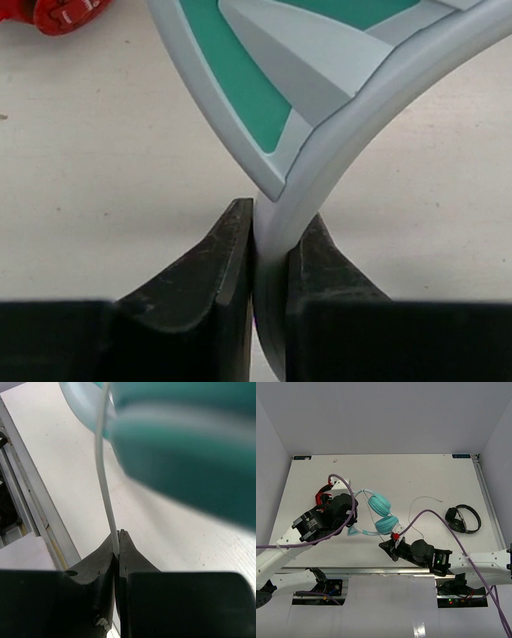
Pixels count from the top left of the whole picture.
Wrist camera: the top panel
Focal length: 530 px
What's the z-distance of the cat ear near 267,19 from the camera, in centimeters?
Around 8 centimeters
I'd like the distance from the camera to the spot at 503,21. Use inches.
Around 3 inches
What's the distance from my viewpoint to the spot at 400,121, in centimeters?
Around 40 centimeters
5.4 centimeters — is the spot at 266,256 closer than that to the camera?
Nope
